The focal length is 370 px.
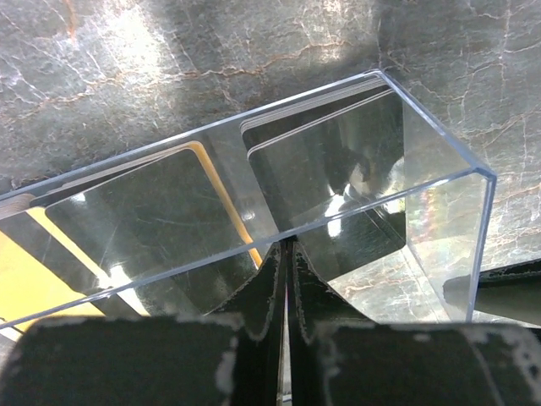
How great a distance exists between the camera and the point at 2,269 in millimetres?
137

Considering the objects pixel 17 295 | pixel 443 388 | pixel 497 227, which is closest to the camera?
pixel 443 388

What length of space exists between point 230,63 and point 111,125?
0.05 metres

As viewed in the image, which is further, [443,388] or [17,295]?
[17,295]

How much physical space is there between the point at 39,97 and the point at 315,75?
8.8cm

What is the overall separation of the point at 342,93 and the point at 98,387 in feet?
0.38

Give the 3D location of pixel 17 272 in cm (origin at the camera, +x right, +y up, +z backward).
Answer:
(-9.1, -2.5, -13.7)

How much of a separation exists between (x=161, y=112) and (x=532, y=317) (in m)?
0.15

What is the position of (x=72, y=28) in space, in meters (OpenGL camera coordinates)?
(-0.056, 0.049, -0.107)

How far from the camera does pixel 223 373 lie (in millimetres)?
32

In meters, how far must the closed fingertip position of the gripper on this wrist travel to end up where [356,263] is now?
0.06

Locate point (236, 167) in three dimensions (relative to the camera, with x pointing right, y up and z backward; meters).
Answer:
(-0.012, 0.012, -0.130)

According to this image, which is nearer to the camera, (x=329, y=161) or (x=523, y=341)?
(x=523, y=341)

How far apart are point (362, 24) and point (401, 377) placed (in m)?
0.11

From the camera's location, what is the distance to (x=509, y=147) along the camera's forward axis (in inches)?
6.20

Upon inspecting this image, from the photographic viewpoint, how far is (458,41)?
123 millimetres

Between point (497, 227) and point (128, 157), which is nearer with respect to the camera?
point (128, 157)

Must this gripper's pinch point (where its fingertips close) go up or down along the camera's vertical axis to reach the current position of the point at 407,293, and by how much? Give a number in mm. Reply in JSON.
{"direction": "down", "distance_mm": 38}

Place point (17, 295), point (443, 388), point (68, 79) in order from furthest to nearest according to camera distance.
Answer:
point (17, 295) > point (68, 79) > point (443, 388)

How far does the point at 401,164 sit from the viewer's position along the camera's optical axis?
126 millimetres

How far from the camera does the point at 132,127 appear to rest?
12.8 centimetres

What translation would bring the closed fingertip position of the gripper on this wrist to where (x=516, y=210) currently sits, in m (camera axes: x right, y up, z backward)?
(0.124, 0.015, -0.038)

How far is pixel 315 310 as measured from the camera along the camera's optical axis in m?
0.08

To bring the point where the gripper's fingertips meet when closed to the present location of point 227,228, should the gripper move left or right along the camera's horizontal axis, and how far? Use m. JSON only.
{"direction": "left", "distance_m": 0.022}

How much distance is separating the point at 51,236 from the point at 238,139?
7.5 cm

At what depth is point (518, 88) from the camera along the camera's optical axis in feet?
0.45

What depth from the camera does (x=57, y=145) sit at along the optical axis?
12.9 centimetres
